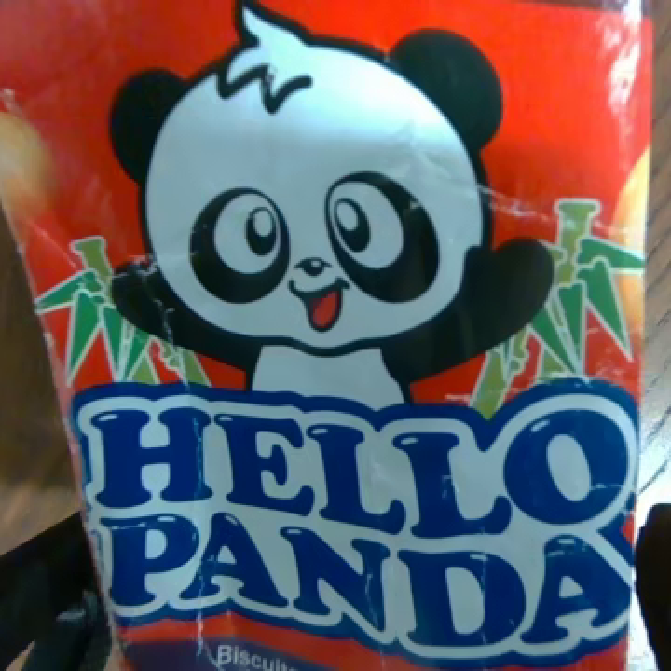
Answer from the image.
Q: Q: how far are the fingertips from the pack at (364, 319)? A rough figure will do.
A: 6 cm.
